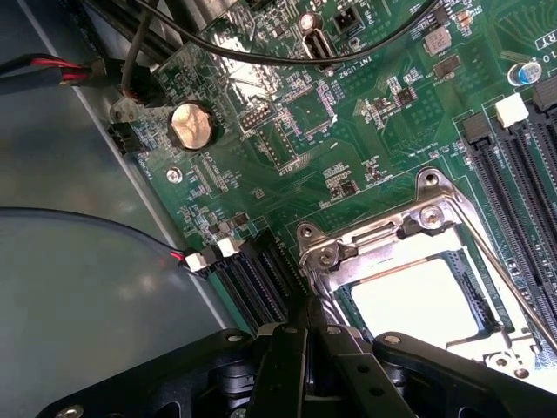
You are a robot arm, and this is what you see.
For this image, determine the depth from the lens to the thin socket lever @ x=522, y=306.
13.5 cm
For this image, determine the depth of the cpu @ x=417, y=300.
14.2 cm
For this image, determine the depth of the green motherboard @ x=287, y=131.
14.4 cm
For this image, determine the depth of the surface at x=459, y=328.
14.1 cm
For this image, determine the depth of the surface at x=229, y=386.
10.2 cm
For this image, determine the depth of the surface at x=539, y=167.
11.8 cm
